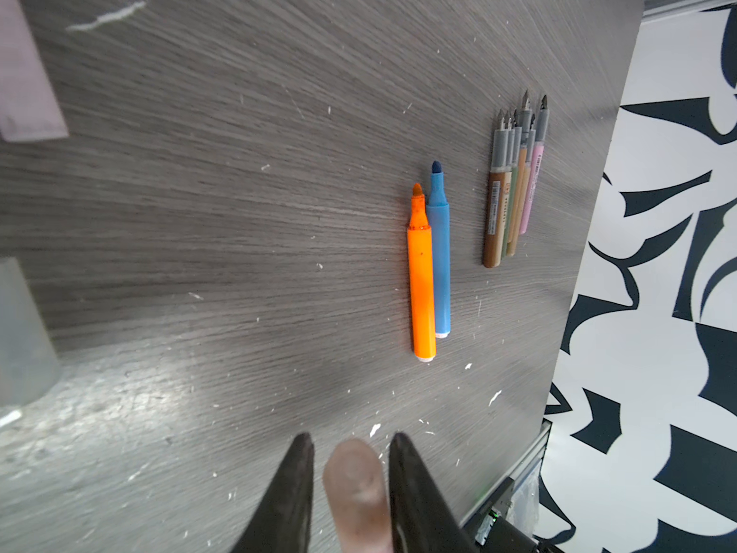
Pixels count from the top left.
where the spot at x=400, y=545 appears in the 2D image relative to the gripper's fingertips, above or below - below
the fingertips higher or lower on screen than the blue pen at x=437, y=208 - lower
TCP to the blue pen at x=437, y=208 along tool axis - 142 mm
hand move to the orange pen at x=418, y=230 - right by 46 mm / up by 20 mm / forward by 128 mm
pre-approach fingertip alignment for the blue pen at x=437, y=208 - right by 60 mm / up by 29 mm
